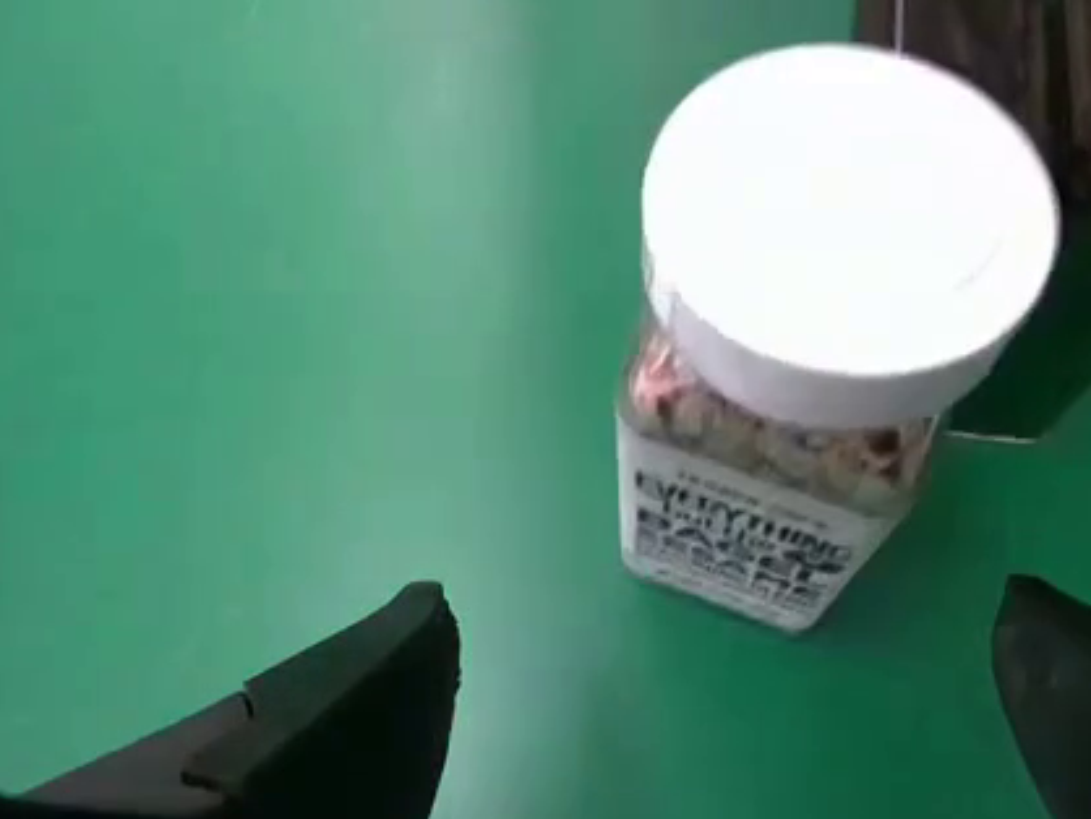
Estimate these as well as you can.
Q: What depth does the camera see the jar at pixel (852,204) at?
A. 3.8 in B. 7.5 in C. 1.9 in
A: A
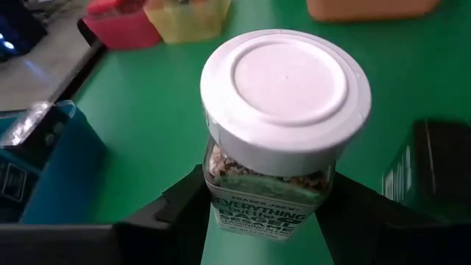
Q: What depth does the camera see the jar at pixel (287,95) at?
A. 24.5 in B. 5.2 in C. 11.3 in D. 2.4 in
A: D
